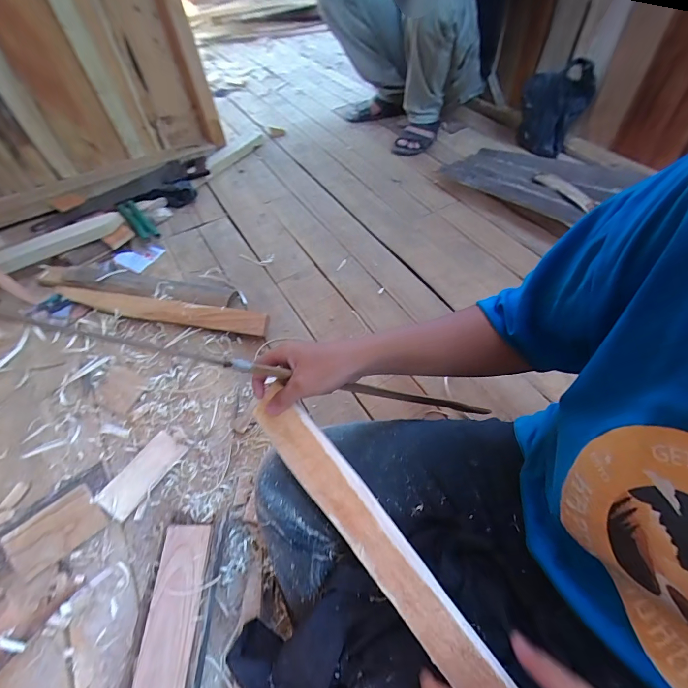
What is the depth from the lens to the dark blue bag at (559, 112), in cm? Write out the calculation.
Opposite edges: (586, 58), (528, 152)
Physical size across the view ≈ 31.7 cm
Apparent size = √((586 - 528)² + (152 - 58)²) = 110 px
Focal length ≈ 360 px
Distance = focal length · physical size / apparent size = 360 · 31.7 / 110 = 103.7 cm
